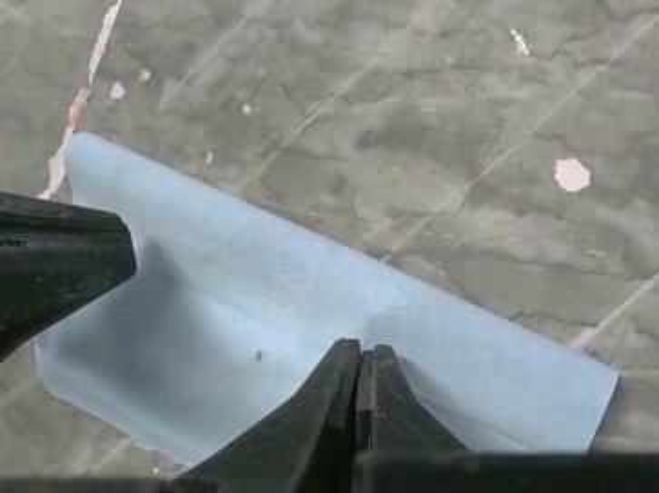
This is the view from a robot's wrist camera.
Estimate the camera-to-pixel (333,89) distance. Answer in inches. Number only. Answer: 6.4
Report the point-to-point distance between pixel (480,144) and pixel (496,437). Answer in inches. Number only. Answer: 2.5
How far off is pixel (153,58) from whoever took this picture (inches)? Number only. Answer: 7.1
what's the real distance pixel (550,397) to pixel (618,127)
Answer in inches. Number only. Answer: 2.3
